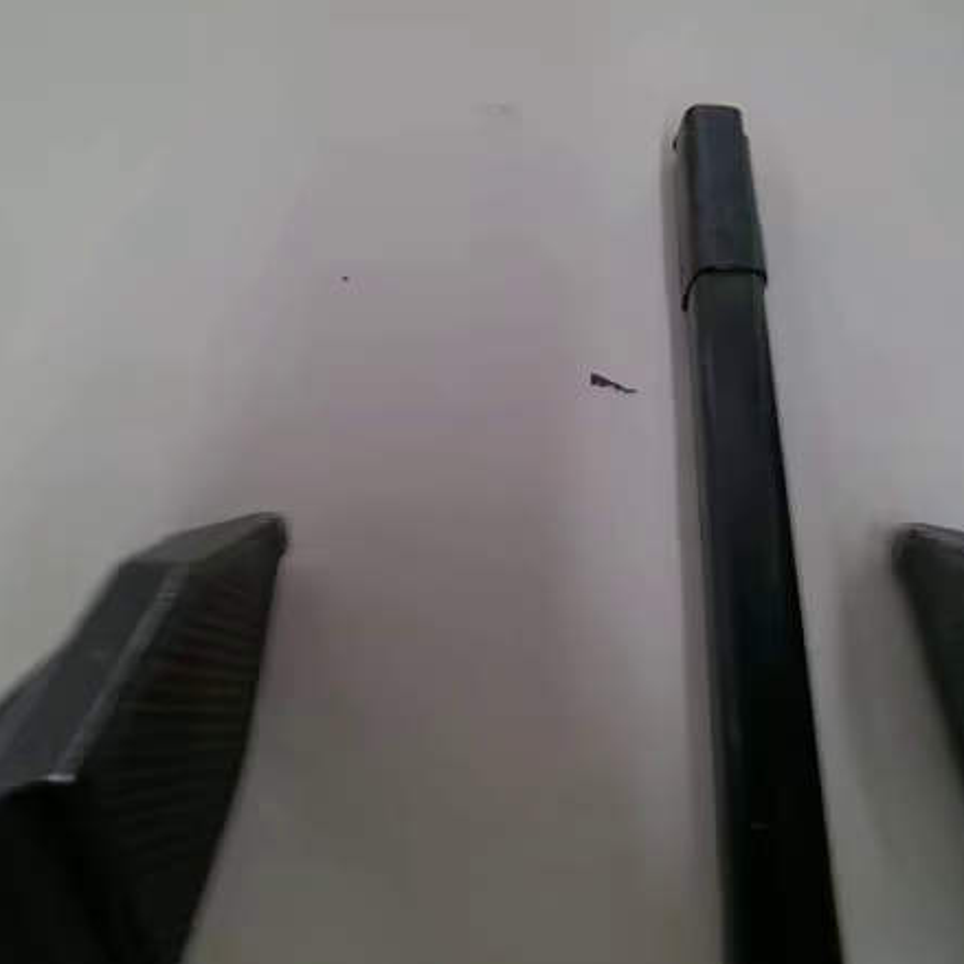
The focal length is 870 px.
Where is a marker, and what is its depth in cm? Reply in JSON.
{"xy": [745, 615], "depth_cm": 9.5}
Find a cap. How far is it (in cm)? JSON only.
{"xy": [716, 187], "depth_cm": 12.3}
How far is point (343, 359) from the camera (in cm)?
12.5
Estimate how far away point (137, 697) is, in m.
0.064
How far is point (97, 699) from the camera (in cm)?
6.1
